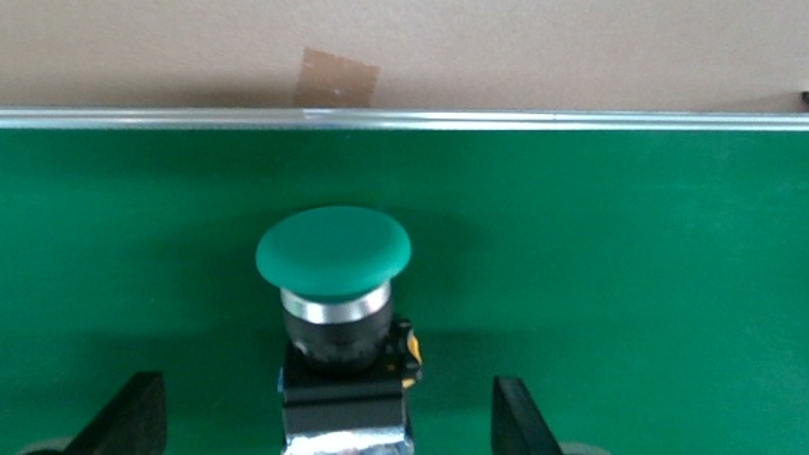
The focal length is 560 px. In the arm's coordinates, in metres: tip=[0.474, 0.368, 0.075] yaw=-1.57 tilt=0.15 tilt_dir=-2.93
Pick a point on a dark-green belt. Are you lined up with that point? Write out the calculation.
Dark-green belt: pixel (655, 272)
Spot straight below the gripper: (333, 390)
Gap right in the picture ≈ 0.098 m
Gap up in the picture ≈ 0.031 m
Picture right, in the arm's axes = (cos(yaw), sin(yaw)) = (cos(-1.57), sin(-1.57)) = (0.001, -1.000)
Picture up, in the arm's axes = (-sin(yaw), cos(yaw)) = (1.000, 0.001)
Move = gap right × picture right + gap up × picture up = 0.098 × (0.001, -1.000) + 0.031 × (1.000, 0.001) = (0.031, -0.098) m
New position = tip + move = (0.474, 0.368) + (0.031, -0.098) = (0.505, 0.270) m
Distance to move = √(0.031² + (-0.098)²) = 0.103 m
Lined up (within 0.02 m)? 0.103 ≥ 0.02, so no
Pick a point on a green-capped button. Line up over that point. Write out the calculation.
Green-capped button: pixel (332, 331)
Spot straight below the gripper: (333, 390)
Gap right in the picture ≈ 0.001 m
Gap up in the picture ≈ 0.028 m
Picture right, in the arm's axes = (cos(yaw), sin(yaw)) = (cos(-1.57), sin(-1.57)) = (0.001, -1.000)
Picture up, in the arm's axes = (-sin(yaw), cos(yaw)) = (1.000, 0.001)
Move = gap right × picture right + gap up × picture up = 0.001 × (0.001, -1.000) + 0.028 × (1.000, 0.001) = (0.028, -0.001) m
New position = tip + move = (0.474, 0.368) + (0.028, -0.001) = (0.502, 0.367) m
Distance to move = √(0.028² + (-0.001)²) = 0.028 m
Lined up already (within 0.02 m)? 0.028 ≥ 0.02, so no
